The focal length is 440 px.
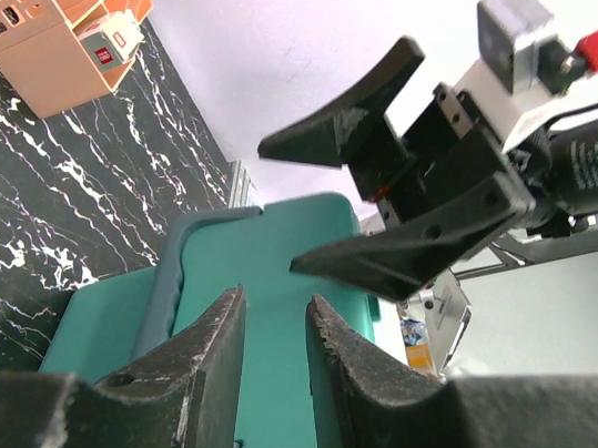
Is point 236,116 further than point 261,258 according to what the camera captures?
Yes

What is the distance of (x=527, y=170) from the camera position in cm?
28.9

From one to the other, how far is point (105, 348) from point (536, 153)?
1.107 feet

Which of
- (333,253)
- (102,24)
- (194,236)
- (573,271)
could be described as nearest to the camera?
(333,253)

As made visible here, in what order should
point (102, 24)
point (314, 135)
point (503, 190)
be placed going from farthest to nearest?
point (102, 24) → point (314, 135) → point (503, 190)

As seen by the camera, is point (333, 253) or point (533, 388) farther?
point (333, 253)

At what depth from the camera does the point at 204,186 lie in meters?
0.791

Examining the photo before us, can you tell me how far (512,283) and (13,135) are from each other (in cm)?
356.9

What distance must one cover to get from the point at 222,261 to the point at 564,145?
0.778ft

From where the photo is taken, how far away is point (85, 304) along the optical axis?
387 mm

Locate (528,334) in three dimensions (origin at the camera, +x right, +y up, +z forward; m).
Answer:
(1.582, -0.762, 3.021)

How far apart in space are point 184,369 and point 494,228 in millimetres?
193

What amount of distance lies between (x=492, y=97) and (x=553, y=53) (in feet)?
0.141

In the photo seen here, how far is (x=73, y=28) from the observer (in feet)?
1.346

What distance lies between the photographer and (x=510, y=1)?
0.226 m

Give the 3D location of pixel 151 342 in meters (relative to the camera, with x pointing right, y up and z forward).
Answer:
(-0.098, -0.078, 0.281)

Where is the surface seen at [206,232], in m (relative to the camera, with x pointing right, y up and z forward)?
(-0.074, -0.007, 0.345)

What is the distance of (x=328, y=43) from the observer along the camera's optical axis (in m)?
0.827

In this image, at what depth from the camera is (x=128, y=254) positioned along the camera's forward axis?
51.8 cm

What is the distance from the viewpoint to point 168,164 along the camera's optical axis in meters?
0.676

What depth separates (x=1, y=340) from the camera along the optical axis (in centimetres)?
32.8

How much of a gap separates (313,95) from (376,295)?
696 millimetres

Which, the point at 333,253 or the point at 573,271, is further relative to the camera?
the point at 573,271
